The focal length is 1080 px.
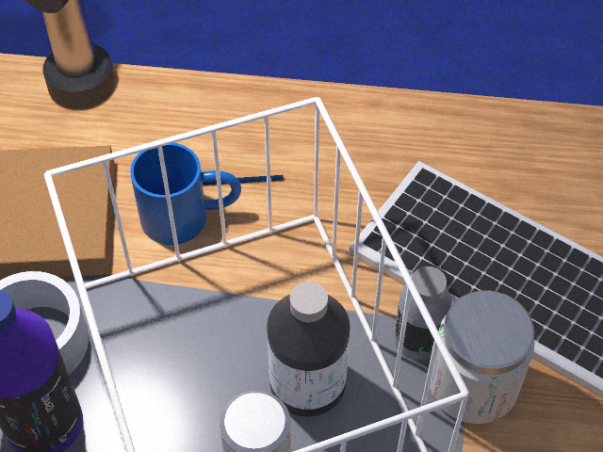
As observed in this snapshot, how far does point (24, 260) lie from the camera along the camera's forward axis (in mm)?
1015

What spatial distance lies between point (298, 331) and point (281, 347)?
0.88 inches

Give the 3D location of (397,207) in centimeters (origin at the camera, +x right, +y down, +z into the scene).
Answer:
(9.4, -1.8, 106.7)

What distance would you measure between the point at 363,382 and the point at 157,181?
28.8 centimetres

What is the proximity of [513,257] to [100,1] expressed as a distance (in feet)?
4.739

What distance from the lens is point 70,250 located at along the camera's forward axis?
2.758 ft

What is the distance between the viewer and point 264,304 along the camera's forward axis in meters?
1.022

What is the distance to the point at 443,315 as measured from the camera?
3.061 feet

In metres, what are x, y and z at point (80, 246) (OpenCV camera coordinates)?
(-0.207, 0.019, 1.024)

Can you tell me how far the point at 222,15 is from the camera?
222.1 centimetres

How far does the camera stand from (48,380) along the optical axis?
848 mm

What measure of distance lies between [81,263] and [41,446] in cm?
18.5

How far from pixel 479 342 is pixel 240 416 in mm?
207

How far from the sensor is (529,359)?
89.1 centimetres

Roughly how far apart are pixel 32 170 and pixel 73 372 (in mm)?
217

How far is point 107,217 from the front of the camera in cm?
105.0

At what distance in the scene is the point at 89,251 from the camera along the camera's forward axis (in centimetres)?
102.0

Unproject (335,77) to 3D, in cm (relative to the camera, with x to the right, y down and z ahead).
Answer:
(6.7, -29.1, 212.3)
